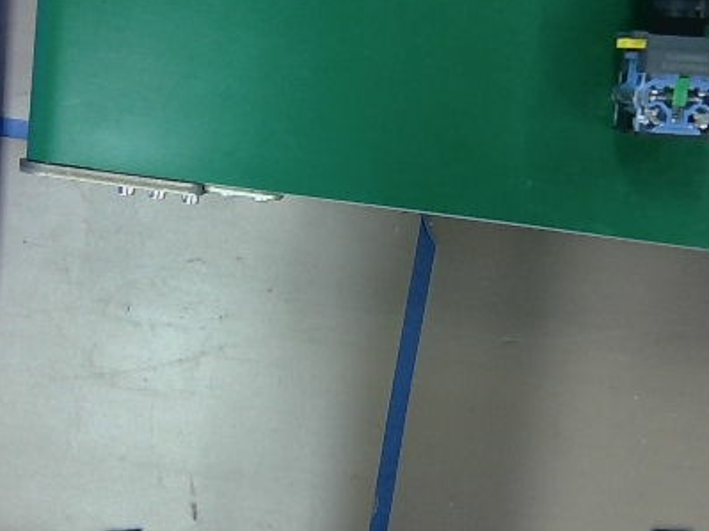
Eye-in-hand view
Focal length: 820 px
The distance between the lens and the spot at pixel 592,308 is 0.438 m.
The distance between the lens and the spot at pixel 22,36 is 0.409 m.
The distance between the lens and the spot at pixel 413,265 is 0.432 m.
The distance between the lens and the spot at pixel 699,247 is 0.361 m.
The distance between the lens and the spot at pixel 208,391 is 0.442 m.
